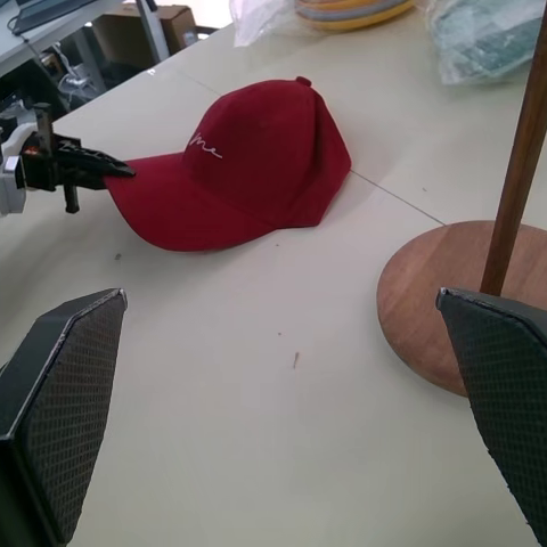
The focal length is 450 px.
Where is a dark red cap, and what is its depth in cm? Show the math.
Location: (263, 165)
Opposite edges: (133, 228), (335, 128)
Size in pixels = √((335 - 133)² + (228 - 128)²) = 225 px
Actual size ≈ 21.0 cm
Distance = focal length · actual size / size in pixels = 450 · 21.0 / 225 = 42.0 cm
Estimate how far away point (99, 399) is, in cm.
8.3
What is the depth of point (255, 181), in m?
0.404
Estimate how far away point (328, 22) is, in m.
0.600
